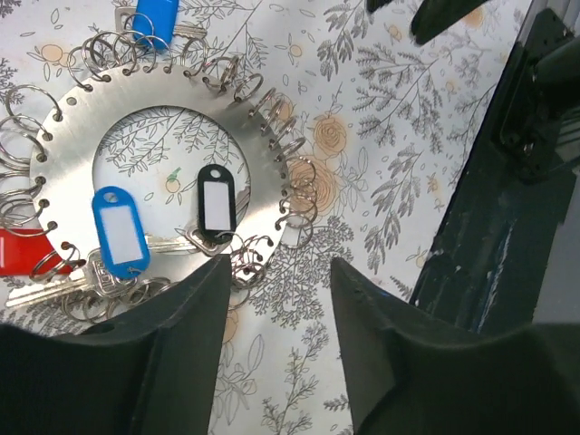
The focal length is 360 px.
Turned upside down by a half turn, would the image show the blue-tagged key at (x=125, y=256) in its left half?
No
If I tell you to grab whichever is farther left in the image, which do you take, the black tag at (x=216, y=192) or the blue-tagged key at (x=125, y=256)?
The blue-tagged key
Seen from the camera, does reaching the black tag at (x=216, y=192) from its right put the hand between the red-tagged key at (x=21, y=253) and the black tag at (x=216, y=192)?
No
